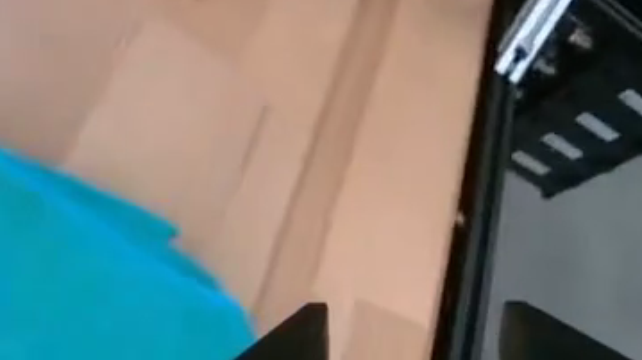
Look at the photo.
Determine the left-right offset of the black frame rail at <471, 264> from the fingertips. Measure in centimetres. Number only. Positive means left.

-5.0

Give the along-axis distance from the fingertip plane to the black frame rail at <471, 264>. Measure in centimetres. Number only.

19.5

